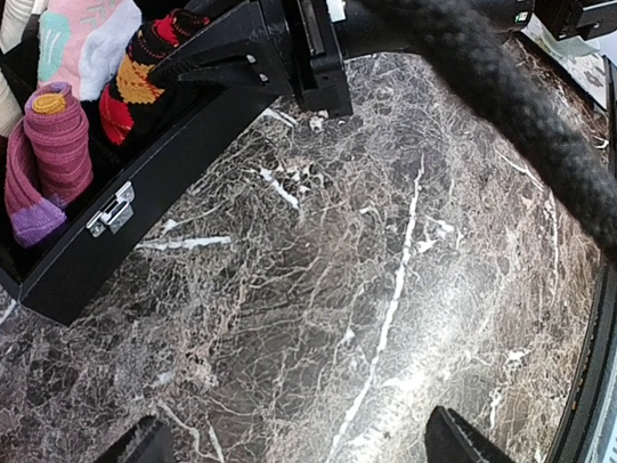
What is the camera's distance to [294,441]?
0.719 ft

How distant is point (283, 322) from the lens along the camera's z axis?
246 mm

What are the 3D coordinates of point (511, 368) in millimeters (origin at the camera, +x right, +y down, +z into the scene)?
(166, 112, 278)

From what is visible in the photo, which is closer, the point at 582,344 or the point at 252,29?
the point at 252,29

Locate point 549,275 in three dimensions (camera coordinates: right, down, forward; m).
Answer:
(0.230, 0.042, 0.326)

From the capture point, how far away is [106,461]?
0.210ft

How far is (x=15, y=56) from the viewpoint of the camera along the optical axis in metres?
0.205

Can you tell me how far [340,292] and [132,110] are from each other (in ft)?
0.577

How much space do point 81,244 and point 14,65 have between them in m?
0.165

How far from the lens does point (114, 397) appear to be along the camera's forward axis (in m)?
0.200

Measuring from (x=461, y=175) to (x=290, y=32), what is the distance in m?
0.231

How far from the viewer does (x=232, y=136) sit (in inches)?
10.87

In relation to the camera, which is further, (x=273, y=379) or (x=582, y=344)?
(x=582, y=344)

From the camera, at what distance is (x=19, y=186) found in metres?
0.156

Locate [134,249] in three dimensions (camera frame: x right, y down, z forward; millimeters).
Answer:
(-113, 12, 237)

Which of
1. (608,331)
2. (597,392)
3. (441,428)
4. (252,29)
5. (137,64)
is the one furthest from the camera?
(608,331)

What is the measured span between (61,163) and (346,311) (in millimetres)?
197

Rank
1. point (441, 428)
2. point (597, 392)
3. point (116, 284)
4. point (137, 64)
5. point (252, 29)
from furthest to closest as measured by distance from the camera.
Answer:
point (597, 392)
point (116, 284)
point (137, 64)
point (252, 29)
point (441, 428)

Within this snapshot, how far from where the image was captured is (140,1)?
266 mm

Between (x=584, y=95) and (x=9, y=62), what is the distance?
0.719 metres

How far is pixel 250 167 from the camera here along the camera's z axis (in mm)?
282

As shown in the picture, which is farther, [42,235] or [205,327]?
[205,327]

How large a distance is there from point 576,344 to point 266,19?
0.374 metres
